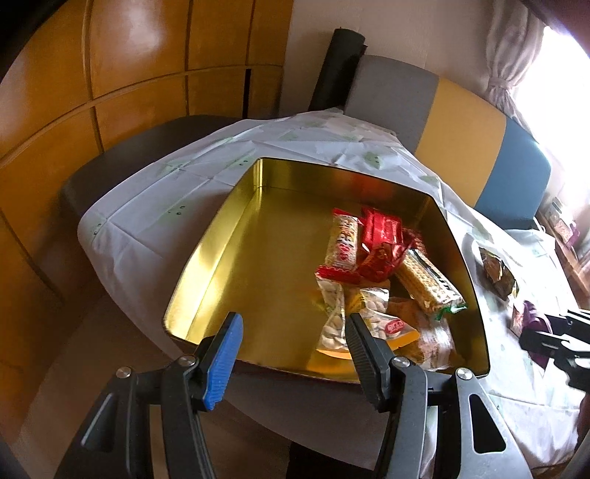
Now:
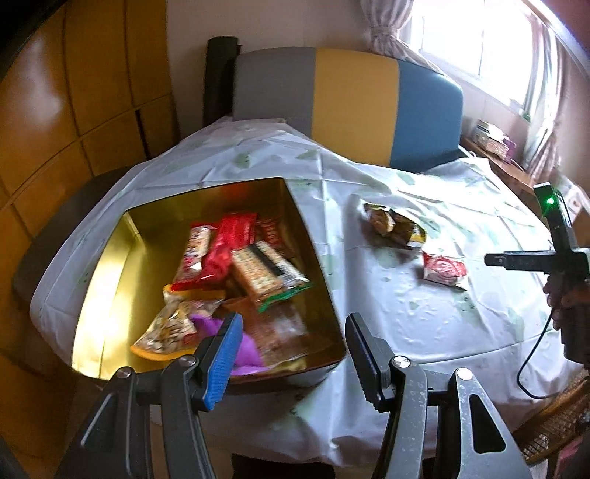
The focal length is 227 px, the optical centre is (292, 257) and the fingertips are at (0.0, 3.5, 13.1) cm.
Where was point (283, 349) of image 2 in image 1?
[437, 358]
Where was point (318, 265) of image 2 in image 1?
[472, 290]
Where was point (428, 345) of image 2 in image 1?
[505, 384]
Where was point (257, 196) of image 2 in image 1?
[402, 203]
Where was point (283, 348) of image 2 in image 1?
[438, 357]
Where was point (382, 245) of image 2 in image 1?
[488, 289]
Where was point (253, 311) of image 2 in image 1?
[419, 316]
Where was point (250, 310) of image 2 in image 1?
[416, 314]
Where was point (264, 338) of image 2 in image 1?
[427, 344]
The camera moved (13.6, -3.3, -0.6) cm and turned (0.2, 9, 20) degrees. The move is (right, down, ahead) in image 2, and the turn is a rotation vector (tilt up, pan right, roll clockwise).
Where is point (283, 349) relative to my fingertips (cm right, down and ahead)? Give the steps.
Match in image 1: (437, 358)
Lens distortion: too large to triangulate
Estimated depth ≈ 18.5 cm
Right of the camera ≈ -0.8 cm
Down from the camera ≈ 8.0 cm
Offset = (right, down, depth) - fingertips = (-0.8, 8.0, 18.5) - (0.0, 3.5, 13.1) = (-0.8, 4.5, 5.4) cm
Is that point where the fingertips would close? no
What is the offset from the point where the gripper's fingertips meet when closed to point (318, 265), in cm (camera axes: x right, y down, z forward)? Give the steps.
Match in image 1: (472, 290)
Lens distortion: too large to triangulate
Estimated depth ≈ 21.8 cm
Right of the camera = (x - centre x) · depth / focal length = (318 - 292) · 21.8 / 227 = 2.5 cm
Down from the camera = (y - centre y) · depth / focal length = (265 - 257) · 21.8 / 227 = 0.8 cm
Offset = (right, down, depth) - fingertips = (2.5, 0.8, 21.8) - (0.0, 3.5, 13.1) = (2.5, -2.7, 8.7) cm
Is that point where the fingertips would close? no
